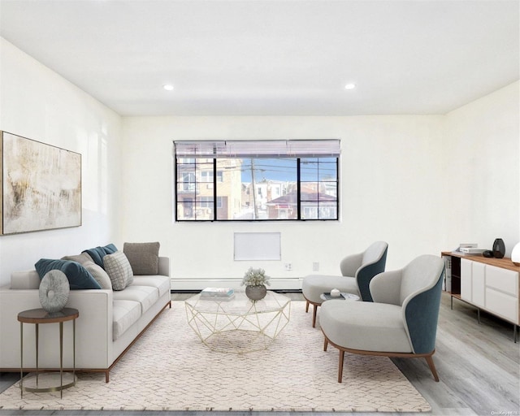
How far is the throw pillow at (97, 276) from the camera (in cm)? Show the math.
Edge pixels: (87, 260), (111, 290)
True size ≈ 33.0 cm
Size in pixels = √((111 − 87)² + (290 − 260)²) = 38 px
Focal length ≈ 380 px
Distance = focal length × true size / size in pixels = 380 × 33.0 / 38 = 330.0 cm
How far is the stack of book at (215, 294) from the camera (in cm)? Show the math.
Edge pixels: (200, 293), (234, 295)
True size ≈ 33.7 cm
Size in pixels = √((234 − 200)² + (295 − 293)²) = 34 px
Distance = focal length × true size / size in pixels = 380 × 33.7 / 34 = 376.6 cm
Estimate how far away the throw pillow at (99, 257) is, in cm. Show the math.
Edge pixels: (81, 252), (104, 268)
True size ≈ 29.1 cm
Size in pixels = √((104 − 81)² + (268 − 252)²) = 28 px
Distance = focal length × true size / size in pixels = 380 × 29.1 / 28 = 394.9 cm
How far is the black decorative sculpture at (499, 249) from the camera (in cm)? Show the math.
Edge pixels: (499, 237), (499, 258)
True size ≈ 23.1 cm
Size in pixels = 258 − 237 = 21 px
Distance = focal length × true size / size in pixels = 380 × 23.1 / 21 = 418.0 cm
